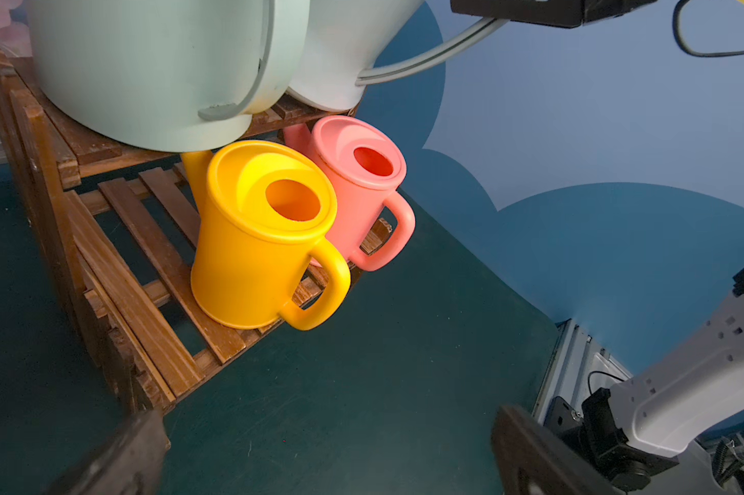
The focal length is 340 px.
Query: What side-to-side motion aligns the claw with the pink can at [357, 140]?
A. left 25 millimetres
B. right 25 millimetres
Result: B
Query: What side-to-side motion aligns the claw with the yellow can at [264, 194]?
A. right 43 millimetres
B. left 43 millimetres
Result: B
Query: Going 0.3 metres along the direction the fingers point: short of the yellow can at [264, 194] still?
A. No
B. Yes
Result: A
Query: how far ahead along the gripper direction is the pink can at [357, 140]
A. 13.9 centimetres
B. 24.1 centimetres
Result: B
